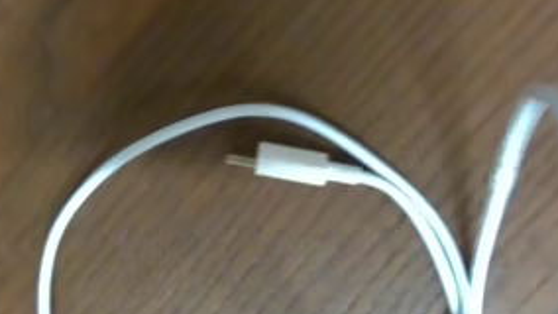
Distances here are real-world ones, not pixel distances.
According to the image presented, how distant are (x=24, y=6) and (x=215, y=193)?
0.068 meters

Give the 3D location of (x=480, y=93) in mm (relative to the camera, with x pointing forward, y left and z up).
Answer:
(156, -47, 15)

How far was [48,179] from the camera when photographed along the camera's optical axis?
0.160 metres

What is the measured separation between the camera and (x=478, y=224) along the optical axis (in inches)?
6.18

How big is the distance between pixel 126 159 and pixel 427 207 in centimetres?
7.5

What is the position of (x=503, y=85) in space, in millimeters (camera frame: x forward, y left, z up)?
(156, -52, 16)

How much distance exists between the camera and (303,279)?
159 mm

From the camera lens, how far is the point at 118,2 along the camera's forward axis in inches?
6.22

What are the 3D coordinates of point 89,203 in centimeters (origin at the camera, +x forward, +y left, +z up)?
(16.0, 4.9, -1.2)

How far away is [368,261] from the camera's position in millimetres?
159

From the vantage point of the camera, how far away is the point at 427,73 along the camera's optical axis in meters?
0.156

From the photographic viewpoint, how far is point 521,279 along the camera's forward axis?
0.516 ft

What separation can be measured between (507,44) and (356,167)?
45 mm

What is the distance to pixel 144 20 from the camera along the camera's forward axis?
0.518 ft

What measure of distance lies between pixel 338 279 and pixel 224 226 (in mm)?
31

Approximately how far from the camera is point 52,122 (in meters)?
0.160

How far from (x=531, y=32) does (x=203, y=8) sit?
0.077 meters
